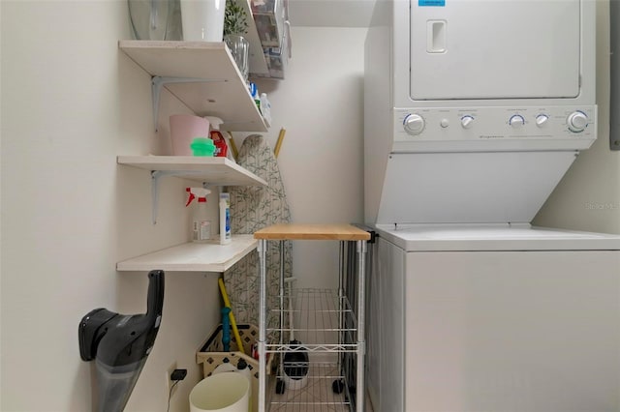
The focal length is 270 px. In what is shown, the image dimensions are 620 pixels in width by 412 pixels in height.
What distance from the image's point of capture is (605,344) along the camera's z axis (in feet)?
2.90

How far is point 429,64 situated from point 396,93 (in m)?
0.18

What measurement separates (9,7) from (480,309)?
56.7 inches

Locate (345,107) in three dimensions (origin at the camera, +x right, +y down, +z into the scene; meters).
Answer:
(0.27, -0.74, 2.02)

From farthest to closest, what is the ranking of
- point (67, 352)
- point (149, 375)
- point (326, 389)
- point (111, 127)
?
point (326, 389) > point (149, 375) > point (111, 127) > point (67, 352)

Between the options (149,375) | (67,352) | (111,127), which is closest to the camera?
(67,352)

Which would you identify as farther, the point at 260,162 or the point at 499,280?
the point at 260,162

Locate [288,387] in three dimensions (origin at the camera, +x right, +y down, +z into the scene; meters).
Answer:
(-0.14, 1.14, 1.68)

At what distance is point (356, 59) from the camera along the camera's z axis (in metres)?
2.04

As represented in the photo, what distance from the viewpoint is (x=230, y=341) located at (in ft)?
5.76

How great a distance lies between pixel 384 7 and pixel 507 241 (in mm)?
1145

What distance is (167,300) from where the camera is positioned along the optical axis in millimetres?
1201

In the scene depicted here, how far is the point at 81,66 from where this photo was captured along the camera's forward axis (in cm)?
73

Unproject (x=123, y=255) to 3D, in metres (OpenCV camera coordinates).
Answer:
(-0.63, 0.17, 0.90)

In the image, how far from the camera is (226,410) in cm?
109

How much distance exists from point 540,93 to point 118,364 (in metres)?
1.78

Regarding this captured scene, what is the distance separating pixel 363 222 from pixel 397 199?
24.9 inches

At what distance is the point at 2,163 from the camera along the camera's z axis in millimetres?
534

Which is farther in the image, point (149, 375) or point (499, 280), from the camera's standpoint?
point (149, 375)

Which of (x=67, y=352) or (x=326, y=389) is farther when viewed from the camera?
(x=326, y=389)

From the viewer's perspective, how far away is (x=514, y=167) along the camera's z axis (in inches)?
48.0

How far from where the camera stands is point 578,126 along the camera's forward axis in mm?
1083

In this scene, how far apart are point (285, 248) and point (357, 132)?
1.02 metres
